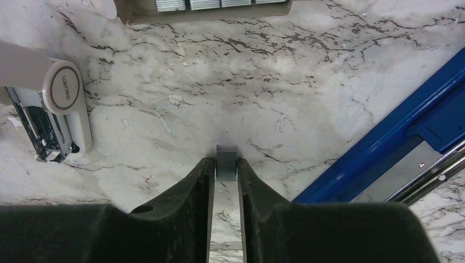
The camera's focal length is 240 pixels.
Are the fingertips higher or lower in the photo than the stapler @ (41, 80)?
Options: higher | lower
lower
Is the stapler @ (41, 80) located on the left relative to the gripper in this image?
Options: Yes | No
Yes
